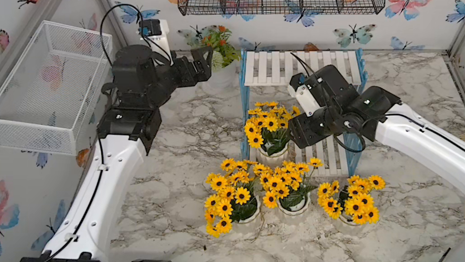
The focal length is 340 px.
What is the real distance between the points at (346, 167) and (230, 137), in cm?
34.5
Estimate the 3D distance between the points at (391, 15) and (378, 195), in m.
0.598
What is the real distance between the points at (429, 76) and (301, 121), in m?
0.679
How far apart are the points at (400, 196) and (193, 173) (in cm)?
56.1
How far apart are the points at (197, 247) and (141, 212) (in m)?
0.175
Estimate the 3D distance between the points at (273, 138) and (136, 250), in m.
0.423
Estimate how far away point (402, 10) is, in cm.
114.3
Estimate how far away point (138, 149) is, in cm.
51.8
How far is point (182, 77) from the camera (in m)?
0.676
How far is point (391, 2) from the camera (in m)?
1.120
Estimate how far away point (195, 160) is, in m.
0.968
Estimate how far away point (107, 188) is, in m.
0.462
